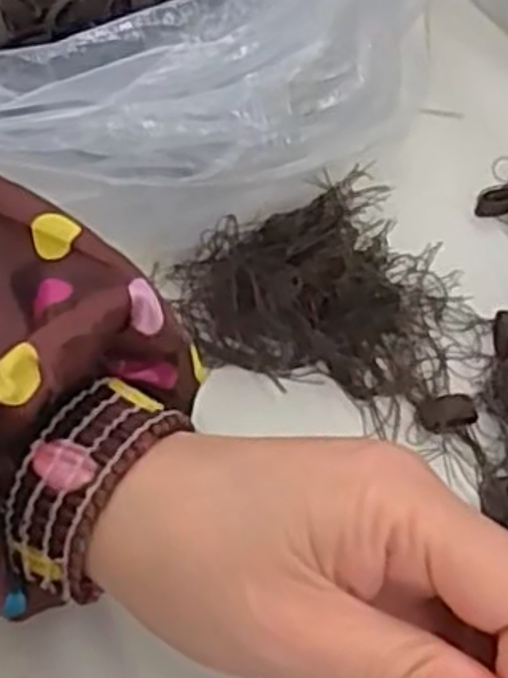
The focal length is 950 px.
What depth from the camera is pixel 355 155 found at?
37.1cm

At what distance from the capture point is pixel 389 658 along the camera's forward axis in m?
0.20

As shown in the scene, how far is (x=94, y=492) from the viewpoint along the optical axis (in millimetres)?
224

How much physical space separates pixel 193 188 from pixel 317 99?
2.13 inches

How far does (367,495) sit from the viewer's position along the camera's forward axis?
20.8 centimetres

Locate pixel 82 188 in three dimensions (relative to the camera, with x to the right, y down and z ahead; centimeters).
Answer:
(-6.1, -5.3, 32.9)

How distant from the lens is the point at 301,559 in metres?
0.21

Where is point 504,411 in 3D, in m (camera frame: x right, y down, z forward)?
(0.092, 0.026, 0.358)

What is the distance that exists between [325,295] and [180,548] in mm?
156

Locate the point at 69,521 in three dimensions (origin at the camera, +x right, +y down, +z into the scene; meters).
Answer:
(-0.044, 0.043, 0.226)

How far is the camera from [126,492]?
0.737 feet

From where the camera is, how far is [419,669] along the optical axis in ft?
0.67

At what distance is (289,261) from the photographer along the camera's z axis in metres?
0.35

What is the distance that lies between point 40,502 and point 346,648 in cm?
7.9

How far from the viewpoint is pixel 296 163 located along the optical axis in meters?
0.35
